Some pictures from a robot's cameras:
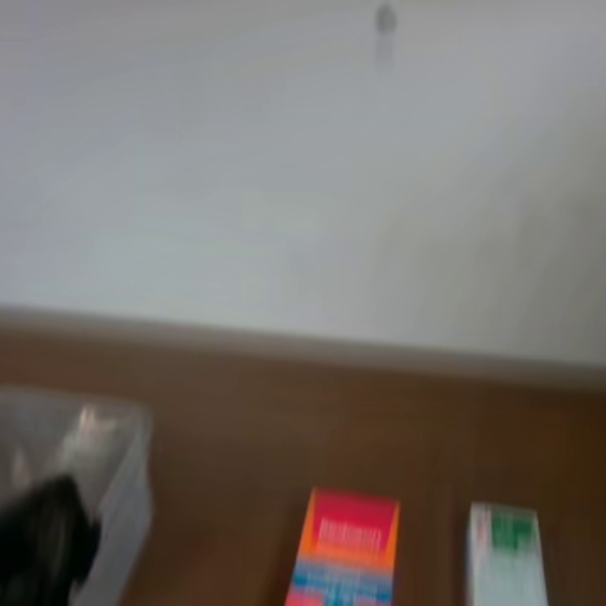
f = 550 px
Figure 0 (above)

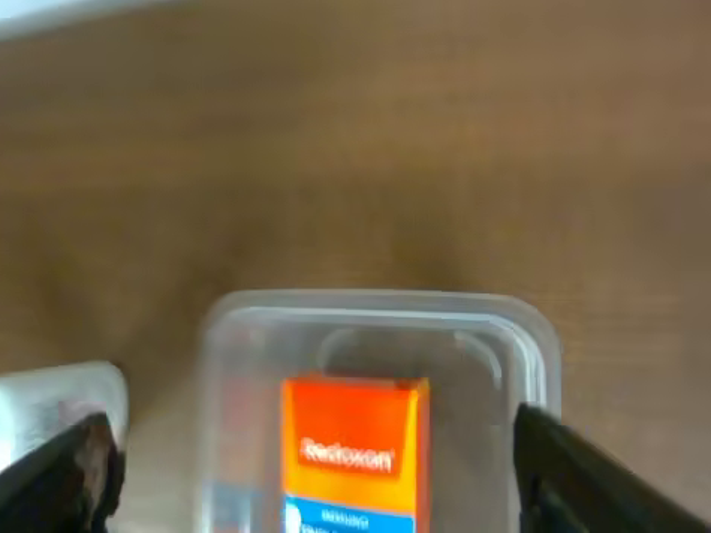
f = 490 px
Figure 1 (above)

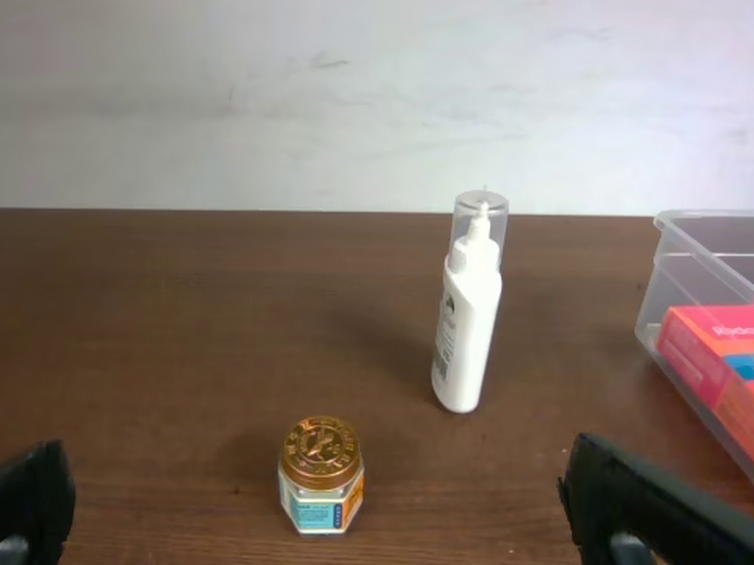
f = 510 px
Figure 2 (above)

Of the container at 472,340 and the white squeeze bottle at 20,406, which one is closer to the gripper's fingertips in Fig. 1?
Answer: container
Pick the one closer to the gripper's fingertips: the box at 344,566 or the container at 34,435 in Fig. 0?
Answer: box
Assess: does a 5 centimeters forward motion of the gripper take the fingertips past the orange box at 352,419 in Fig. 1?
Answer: No.
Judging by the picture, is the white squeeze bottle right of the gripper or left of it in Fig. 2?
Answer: right
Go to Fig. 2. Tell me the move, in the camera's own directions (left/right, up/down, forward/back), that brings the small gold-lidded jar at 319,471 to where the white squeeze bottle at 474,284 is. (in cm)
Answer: 8.8 to the right, 9.1 up, 4.8 forward
